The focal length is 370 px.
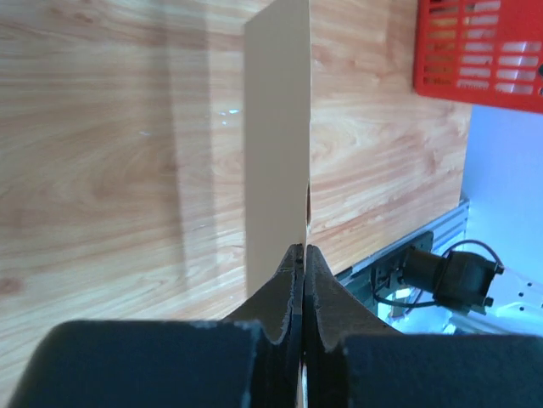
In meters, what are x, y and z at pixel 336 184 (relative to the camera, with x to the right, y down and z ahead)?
(0.079, -0.023, 0.439)

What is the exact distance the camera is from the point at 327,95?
1.294 feet

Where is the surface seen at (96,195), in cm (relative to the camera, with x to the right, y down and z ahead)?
(-11.6, -0.6, 25.7)

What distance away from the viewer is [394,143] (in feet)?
1.68

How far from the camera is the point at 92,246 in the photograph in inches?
10.34

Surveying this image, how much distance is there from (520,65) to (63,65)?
44.5cm

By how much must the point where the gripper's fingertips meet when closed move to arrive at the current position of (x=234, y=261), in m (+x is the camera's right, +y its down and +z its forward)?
(-0.047, 0.035, 0.204)

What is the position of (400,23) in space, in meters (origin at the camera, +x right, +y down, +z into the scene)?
(0.166, -0.234, 0.460)

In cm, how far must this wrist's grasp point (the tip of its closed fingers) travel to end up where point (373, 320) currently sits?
7.4

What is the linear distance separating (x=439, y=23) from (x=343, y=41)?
0.17m

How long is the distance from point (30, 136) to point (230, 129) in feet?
0.47

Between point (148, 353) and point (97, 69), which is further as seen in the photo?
point (97, 69)

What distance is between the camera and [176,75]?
0.906ft

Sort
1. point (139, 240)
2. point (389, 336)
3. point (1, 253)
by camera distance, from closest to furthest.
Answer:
point (389, 336) → point (1, 253) → point (139, 240)

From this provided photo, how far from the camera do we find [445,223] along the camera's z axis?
2.355ft

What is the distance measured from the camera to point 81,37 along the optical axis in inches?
9.14

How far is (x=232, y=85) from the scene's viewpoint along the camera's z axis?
0.31 m

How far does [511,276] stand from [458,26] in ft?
1.11

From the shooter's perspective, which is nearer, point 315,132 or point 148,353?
point 148,353

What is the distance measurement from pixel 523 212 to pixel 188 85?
74.7 cm

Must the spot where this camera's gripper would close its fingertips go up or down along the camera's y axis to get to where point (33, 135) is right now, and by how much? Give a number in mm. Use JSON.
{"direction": "up", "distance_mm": 59}

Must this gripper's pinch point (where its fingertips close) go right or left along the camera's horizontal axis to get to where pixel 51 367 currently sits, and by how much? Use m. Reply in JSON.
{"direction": "left", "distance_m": 0.032}

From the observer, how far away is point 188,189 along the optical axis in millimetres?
303

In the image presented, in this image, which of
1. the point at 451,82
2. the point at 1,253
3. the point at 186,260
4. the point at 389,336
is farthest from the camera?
the point at 451,82

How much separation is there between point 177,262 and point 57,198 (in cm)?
10.3

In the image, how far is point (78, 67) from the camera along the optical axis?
0.769ft

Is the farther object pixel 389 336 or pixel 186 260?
pixel 186 260
